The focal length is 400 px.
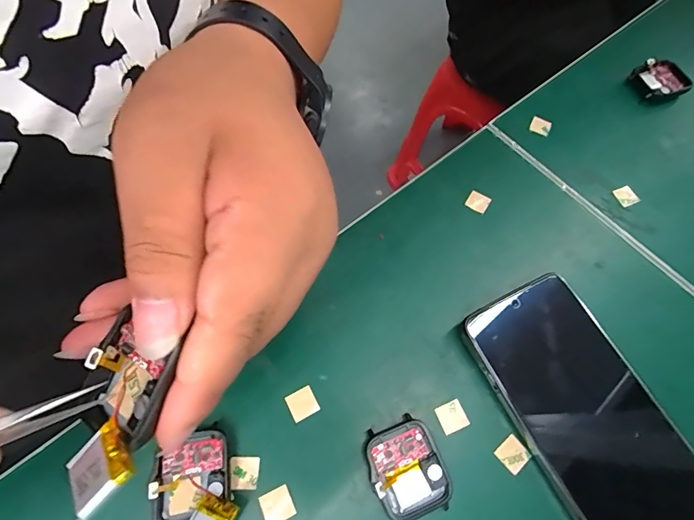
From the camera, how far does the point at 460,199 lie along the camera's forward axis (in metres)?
0.30

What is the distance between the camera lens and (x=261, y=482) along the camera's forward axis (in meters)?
0.21

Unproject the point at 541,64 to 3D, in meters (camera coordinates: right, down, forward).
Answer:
(0.260, -0.261, 0.526)

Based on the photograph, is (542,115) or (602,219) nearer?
(602,219)

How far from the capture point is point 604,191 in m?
0.30

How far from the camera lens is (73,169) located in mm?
185

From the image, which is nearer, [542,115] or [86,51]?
[86,51]

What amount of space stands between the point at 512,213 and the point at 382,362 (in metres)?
0.14

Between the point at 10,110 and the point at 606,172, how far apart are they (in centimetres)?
35.1

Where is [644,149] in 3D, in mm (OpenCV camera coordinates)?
(240, -89, 315)

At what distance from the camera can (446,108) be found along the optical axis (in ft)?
2.78

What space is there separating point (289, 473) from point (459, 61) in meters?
0.70

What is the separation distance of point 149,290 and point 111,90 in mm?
102

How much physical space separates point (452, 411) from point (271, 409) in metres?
0.10

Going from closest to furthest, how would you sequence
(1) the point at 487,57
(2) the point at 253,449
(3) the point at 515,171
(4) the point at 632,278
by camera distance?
(2) the point at 253,449 < (4) the point at 632,278 < (3) the point at 515,171 < (1) the point at 487,57

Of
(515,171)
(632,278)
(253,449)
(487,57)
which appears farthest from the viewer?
(487,57)

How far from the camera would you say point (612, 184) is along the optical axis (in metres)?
0.29

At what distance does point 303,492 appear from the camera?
213 millimetres

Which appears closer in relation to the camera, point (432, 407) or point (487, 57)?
point (432, 407)

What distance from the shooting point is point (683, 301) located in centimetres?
26.6

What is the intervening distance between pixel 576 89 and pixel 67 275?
0.39 meters

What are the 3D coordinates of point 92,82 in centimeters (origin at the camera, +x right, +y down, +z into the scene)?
(-10.2, -7.1, 16.4)

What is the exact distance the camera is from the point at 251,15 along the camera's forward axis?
0.17 meters
